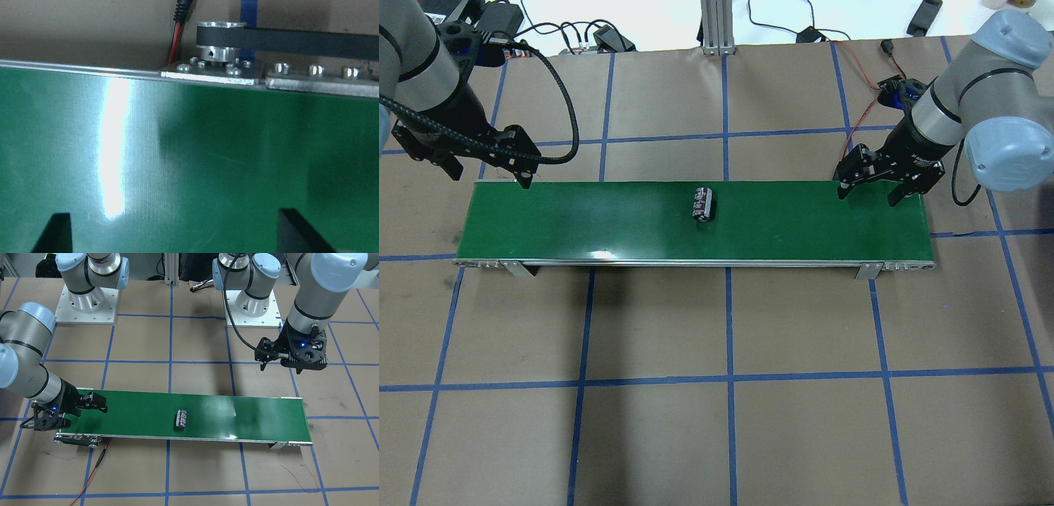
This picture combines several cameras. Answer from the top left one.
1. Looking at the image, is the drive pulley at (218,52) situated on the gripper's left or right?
The drive pulley at (218,52)? right.
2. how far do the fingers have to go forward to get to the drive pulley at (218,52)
Roughly 1.3 inches.
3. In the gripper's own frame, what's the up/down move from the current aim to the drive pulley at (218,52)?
3.1 inches up in the tool frame.
